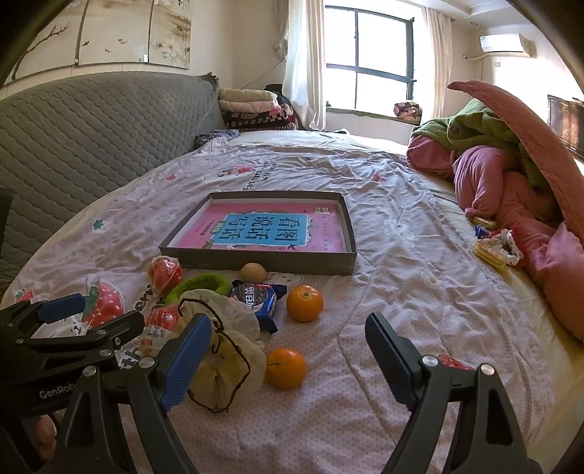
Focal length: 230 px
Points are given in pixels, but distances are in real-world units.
Find the distance between point x=445, y=341 and point x=334, y=164.
Answer: about 67.3cm
Relative to the camera, is point x=445, y=341 nearer than point x=403, y=245?
Answer: yes
Please tell me the depth of point x=233, y=105 as seen from the camera.
Answer: about 159.3cm
Which is closer to where the photo was taken from, point x=427, y=93 or point x=151, y=322?
Answer: point x=151, y=322
Going by depth from the camera, is point x=387, y=396 the nearer one relative to point x=334, y=164?
Answer: yes
What's the length of the vector from point x=151, y=322 to point x=427, y=93?
Answer: about 335.5cm
